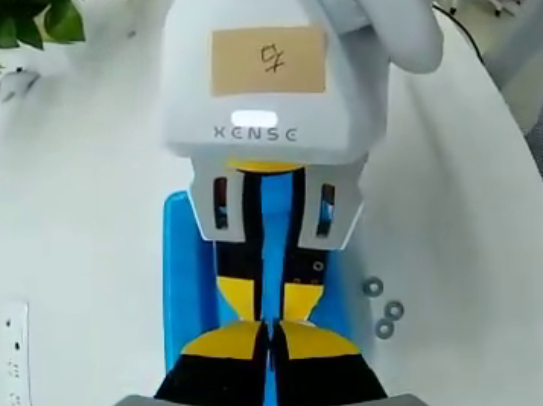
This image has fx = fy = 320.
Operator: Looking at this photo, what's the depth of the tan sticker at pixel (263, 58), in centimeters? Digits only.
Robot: 7
